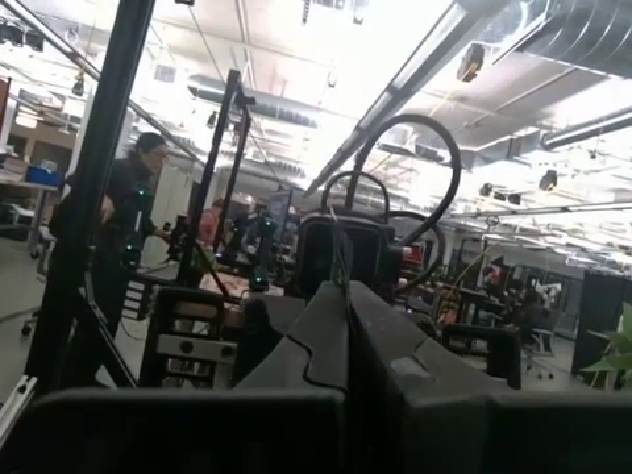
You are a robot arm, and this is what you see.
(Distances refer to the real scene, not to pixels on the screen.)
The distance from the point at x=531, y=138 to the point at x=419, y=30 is 2.29 m.
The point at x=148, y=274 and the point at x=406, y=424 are 1.98 m apart.
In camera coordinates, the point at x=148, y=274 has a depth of 1.88 m.
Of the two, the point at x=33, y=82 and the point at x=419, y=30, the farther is the point at x=33, y=82.
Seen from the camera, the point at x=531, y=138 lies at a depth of 4.69 m.
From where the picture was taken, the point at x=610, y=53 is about 2.55 m away.
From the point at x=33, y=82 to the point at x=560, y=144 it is 5.34 m.
